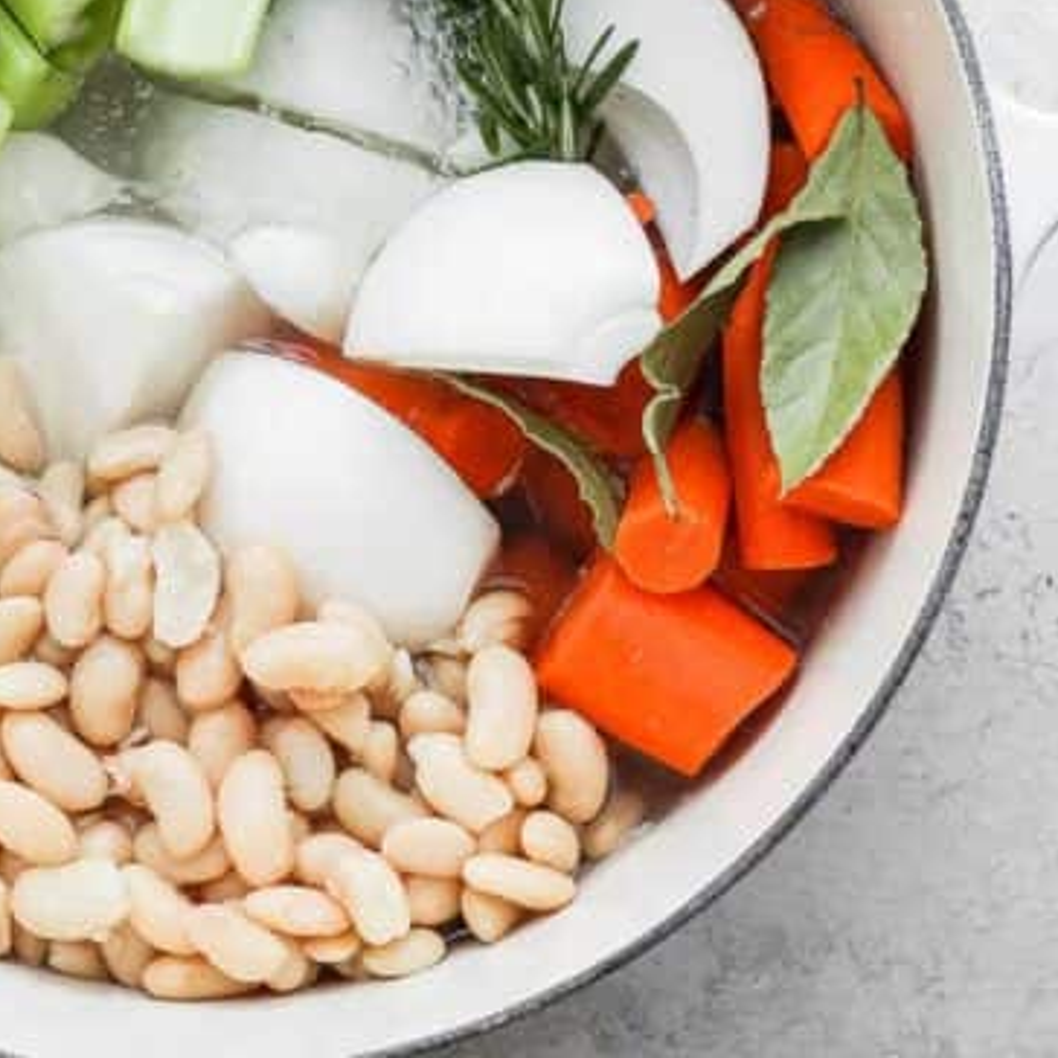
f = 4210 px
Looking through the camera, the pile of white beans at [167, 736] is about 66 centimetres away.
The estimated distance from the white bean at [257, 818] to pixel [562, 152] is 11 centimetres.
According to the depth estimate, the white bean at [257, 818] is 64 centimetres from the camera.
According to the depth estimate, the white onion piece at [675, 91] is 66 centimetres from the camera.
